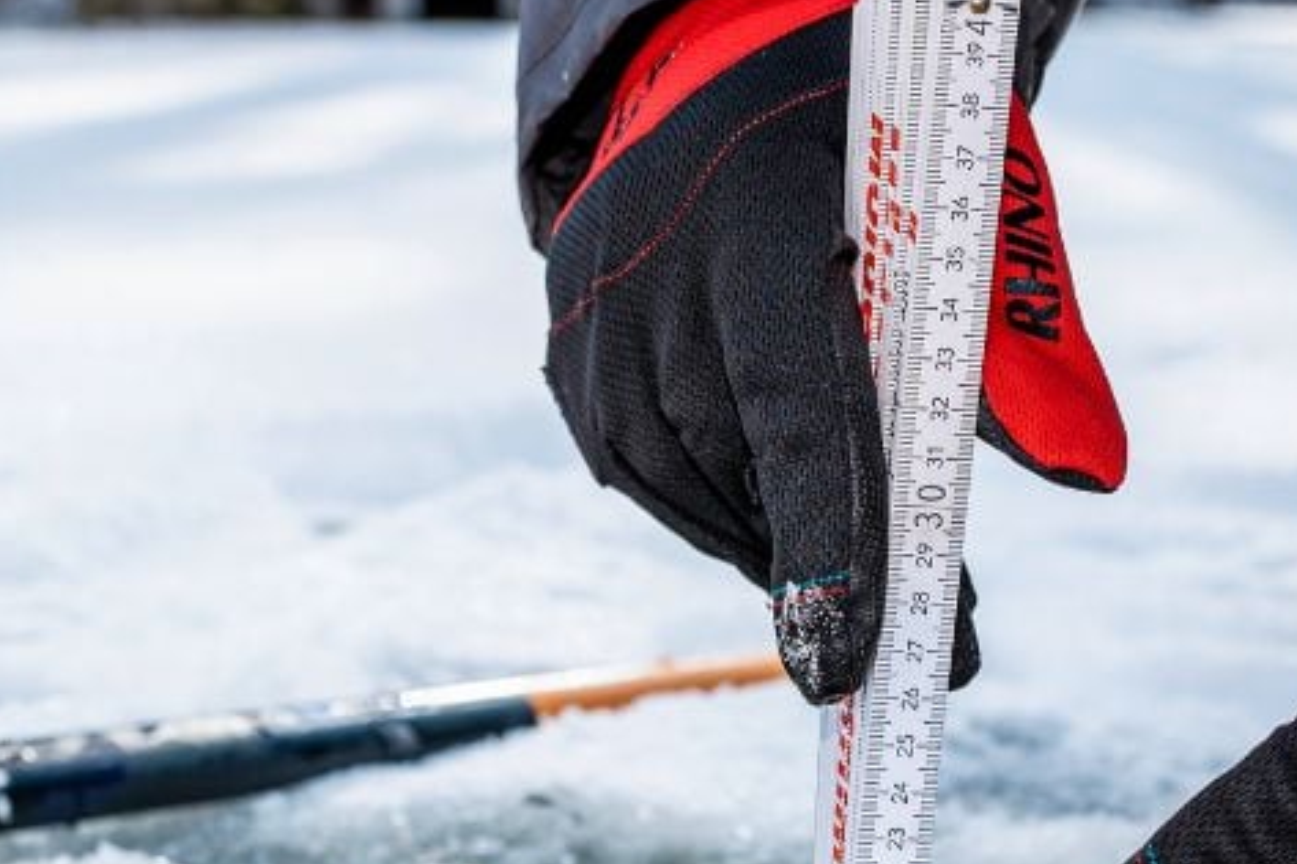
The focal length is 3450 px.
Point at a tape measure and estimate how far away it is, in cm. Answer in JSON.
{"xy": [933, 451], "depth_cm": 67.6}
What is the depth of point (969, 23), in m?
0.654
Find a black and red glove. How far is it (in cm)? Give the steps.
Location: (782, 322)
Opposite edges: (670, 12), (961, 684)
Span in the image = √((961 − 670)² + (684 − 12)²) = 732 px
True span ≈ 15.3 cm
Depth = focal length × true span ÷ span in the image = 3450 × 15.3 ÷ 732 = 72.1 cm
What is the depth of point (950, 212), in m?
0.657
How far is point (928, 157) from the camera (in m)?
0.663
